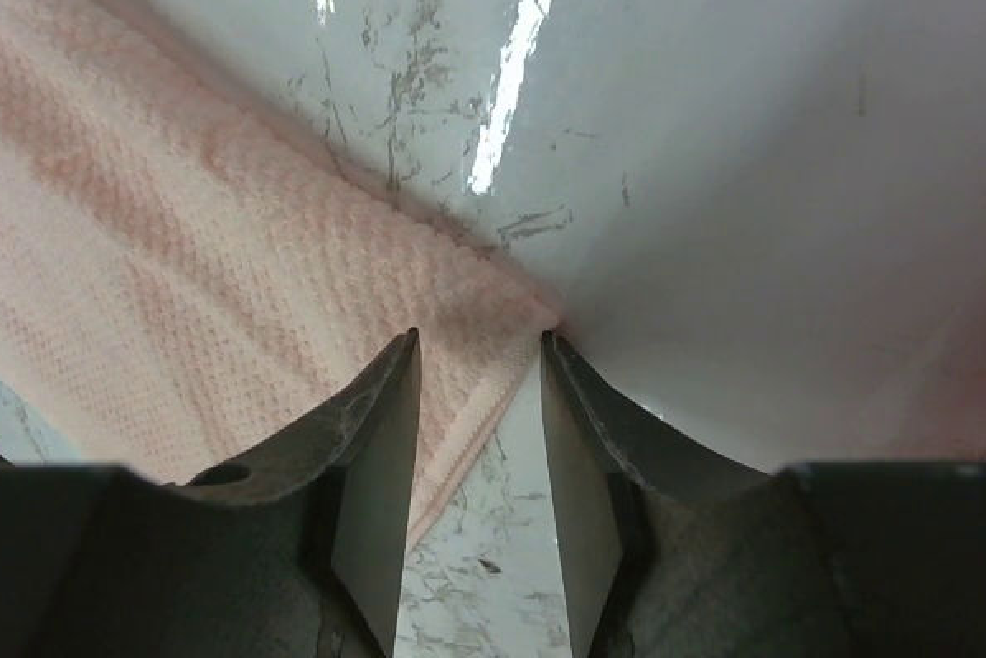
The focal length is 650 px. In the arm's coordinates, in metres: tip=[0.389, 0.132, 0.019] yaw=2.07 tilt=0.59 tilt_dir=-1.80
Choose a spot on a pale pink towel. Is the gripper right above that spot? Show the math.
Pale pink towel: at (177, 282)
Spot straight below the gripper: (489, 341)
Offset right in the image: about -0.103 m
Offset up in the image: about -0.008 m (as if seen from straight overhead; perspective puts the point's pixel above the landing spot)
Image right, in the arm's axes = (cos(yaw), sin(yaw)) = (cos(2.07), sin(2.07)) = (-0.479, 0.878)
Image up, in the arm's axes = (-sin(yaw), cos(yaw)) = (-0.878, -0.479)
Move = offset right * image right + offset up * image up = -0.103 * (-0.479, 0.878) + (-0.008) * (-0.878, -0.479) = (0.056, -0.087) m
Target = tip + move = (0.389, 0.132) + (0.056, -0.087) = (0.445, 0.045) m
Distance to move = sqrt(0.056^2 + (-0.087)^2) = 0.103 m
Lined up (within 0.02 m)? 0.103 >= 0.02, so no
